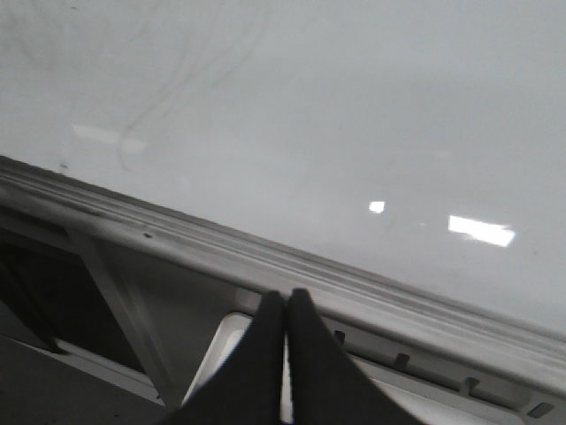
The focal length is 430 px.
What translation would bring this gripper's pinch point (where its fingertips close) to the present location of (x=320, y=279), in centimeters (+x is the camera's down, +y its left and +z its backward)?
(-0.3, -1.2, -4.6)

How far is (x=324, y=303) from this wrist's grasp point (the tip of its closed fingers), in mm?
47

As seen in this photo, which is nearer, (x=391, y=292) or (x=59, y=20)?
(x=391, y=292)

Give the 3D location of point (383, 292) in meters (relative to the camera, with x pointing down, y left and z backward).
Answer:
(0.033, -0.035, -0.158)

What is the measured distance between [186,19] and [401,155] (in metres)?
0.100

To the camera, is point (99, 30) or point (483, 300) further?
point (99, 30)

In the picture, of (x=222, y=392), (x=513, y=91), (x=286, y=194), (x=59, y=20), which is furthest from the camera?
(x=59, y=20)

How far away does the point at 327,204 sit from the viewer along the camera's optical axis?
16.2 centimetres

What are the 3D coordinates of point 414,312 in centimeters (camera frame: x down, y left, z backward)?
(3.9, -4.5, -15.5)

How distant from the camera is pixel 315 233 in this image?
164 millimetres

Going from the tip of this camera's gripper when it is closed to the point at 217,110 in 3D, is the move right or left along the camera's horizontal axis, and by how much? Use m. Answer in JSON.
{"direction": "left", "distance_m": 0.028}

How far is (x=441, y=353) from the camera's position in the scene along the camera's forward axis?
15.7 cm

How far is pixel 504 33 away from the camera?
142mm

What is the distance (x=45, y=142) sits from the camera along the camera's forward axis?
193mm

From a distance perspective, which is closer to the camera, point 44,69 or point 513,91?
point 513,91

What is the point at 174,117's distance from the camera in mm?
176

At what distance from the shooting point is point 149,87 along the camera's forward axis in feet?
0.585

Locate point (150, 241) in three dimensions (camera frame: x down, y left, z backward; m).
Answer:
(0.016, 0.055, -0.177)

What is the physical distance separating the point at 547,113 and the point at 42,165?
0.657 feet

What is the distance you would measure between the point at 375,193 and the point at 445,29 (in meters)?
0.060

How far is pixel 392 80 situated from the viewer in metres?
0.153

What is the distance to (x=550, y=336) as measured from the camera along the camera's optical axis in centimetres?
14.5

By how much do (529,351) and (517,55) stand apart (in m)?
0.098

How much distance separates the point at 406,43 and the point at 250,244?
0.092 meters

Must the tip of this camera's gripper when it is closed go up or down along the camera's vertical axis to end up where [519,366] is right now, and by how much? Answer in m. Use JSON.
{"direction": "down", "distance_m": 0.023}

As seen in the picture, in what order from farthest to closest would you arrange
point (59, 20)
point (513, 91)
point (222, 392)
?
point (59, 20) → point (513, 91) → point (222, 392)
